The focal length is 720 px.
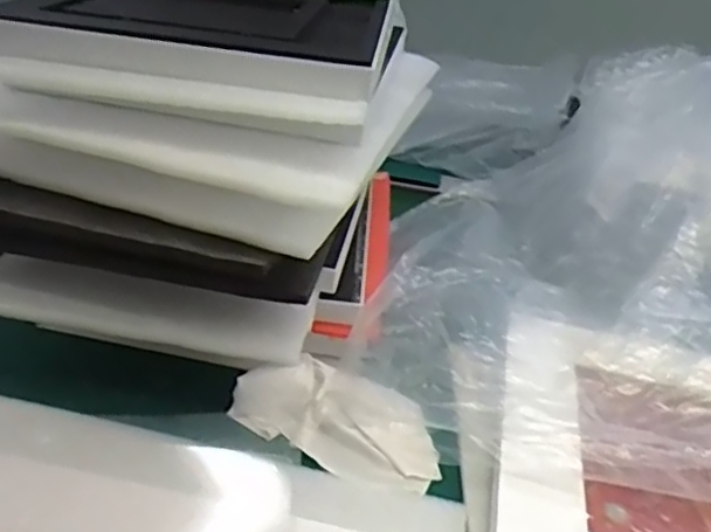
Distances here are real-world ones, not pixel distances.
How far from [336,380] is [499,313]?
0.455 ft

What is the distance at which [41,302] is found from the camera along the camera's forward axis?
0.47 meters

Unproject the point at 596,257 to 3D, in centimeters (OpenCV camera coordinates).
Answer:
(19.9, -0.7, 60.6)

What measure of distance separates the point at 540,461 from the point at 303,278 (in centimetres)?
17.8

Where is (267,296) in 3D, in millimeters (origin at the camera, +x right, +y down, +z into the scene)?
(-55, 19, 447)

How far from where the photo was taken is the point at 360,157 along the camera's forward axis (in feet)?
1.49

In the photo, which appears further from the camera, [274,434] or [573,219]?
[573,219]

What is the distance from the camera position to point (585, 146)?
2.258 ft

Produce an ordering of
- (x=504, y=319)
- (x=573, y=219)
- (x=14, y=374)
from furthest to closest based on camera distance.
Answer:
1. (x=573, y=219)
2. (x=504, y=319)
3. (x=14, y=374)

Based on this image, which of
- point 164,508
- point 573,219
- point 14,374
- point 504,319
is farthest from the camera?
point 573,219

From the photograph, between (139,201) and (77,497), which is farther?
(139,201)

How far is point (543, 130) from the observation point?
82.9 cm

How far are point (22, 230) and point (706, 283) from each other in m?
0.46

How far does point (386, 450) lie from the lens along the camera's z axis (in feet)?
1.53

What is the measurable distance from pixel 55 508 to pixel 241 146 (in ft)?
0.76

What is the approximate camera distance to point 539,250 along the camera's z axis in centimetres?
62.7

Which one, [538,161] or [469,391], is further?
[538,161]

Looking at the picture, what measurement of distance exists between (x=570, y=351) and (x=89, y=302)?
337 mm

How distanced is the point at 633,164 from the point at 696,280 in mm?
151

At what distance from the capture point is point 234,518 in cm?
38.1

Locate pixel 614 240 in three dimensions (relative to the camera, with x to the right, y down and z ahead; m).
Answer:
(0.215, -0.022, 0.612)

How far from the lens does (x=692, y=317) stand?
19.73 inches

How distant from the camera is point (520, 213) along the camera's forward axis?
2.226ft
